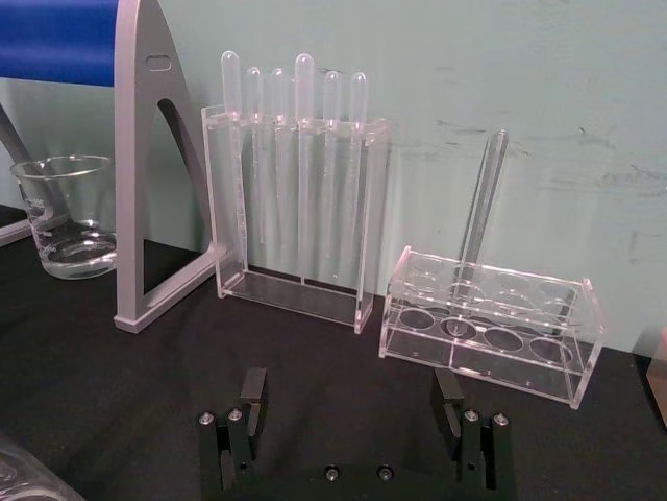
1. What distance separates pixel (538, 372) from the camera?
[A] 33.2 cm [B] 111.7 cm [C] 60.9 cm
A
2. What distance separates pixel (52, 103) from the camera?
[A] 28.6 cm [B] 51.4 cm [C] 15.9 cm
B
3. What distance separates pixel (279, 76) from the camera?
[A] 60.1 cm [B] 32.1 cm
B
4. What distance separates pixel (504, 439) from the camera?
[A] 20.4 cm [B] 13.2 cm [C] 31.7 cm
B
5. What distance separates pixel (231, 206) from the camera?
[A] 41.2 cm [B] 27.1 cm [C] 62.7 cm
A
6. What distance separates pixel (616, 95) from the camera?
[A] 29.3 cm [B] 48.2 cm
A
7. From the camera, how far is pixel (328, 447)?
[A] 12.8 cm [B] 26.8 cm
B
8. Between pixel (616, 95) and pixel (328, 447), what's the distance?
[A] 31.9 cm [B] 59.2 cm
A
